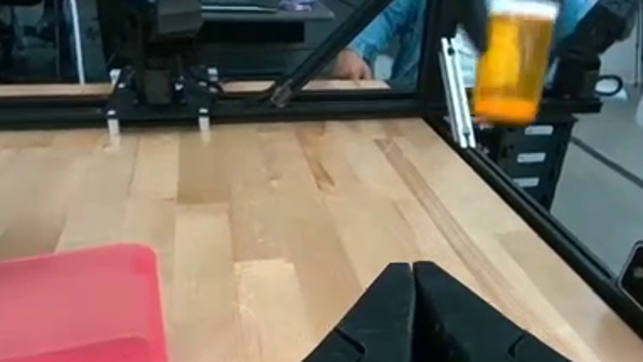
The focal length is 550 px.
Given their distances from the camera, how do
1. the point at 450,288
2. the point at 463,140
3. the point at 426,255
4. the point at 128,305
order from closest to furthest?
the point at 450,288 < the point at 128,305 < the point at 426,255 < the point at 463,140

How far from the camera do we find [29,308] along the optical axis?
35.5 centimetres

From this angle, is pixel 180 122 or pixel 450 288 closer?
pixel 450 288

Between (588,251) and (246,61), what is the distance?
771 millimetres

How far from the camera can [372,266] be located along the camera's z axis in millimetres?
444

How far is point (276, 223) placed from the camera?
19.65 inches

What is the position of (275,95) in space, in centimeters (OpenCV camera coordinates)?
(-5.8, -11.0, 70.4)

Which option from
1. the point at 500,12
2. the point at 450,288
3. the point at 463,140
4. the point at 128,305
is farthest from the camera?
the point at 463,140

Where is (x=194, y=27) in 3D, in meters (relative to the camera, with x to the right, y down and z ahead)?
(-0.145, -0.176, 0.635)

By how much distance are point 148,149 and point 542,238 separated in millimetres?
432

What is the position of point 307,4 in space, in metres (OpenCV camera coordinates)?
(-0.029, -0.372, 1.157)

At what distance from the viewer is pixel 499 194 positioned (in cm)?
57.5

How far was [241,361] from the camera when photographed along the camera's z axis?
1.141 feet

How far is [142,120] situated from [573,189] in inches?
75.78

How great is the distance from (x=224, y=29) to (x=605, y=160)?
2.030 meters

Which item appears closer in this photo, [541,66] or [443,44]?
[541,66]

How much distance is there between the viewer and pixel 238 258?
17.63 inches

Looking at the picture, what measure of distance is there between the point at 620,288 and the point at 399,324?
420 millimetres

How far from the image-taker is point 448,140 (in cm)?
69.7

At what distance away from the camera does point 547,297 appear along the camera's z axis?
421mm

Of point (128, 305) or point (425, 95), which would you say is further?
point (425, 95)

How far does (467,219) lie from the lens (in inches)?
20.58

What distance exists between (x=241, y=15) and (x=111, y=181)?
585 mm
